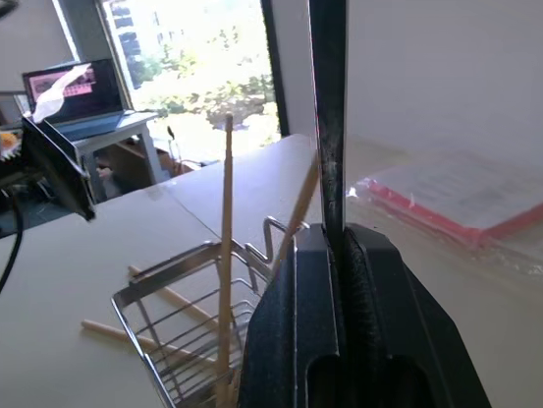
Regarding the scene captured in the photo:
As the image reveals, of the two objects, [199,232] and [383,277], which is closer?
[383,277]

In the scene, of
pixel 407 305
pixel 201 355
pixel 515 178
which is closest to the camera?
pixel 407 305

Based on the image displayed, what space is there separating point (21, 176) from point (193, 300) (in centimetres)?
26.5

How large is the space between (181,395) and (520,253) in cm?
35.5

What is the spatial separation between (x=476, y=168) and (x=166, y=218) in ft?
1.545

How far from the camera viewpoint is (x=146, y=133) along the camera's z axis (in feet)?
4.665

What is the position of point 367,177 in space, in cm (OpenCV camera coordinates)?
(14.3, -3.9, 57.5)

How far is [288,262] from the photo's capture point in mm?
77

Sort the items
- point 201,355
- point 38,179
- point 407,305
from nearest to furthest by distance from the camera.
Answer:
1. point 407,305
2. point 38,179
3. point 201,355

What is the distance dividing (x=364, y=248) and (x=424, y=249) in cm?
39.4

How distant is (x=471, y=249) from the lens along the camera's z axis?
41.6 cm

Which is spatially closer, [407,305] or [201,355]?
[407,305]

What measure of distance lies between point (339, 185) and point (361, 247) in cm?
1.4

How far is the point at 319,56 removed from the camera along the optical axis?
76 millimetres

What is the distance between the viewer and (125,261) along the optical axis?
52.9 centimetres

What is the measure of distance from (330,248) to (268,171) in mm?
653

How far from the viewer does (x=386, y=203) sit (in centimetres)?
51.0

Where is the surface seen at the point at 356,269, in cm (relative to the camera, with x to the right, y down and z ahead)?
(1.6, 1.3, 7.4)

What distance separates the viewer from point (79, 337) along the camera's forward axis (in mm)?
408

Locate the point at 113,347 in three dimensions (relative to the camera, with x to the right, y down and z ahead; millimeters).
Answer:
(-158, 144, 384)

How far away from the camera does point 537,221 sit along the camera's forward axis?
428 millimetres

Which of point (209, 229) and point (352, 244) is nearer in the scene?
point (352, 244)

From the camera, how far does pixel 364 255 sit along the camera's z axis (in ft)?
0.245
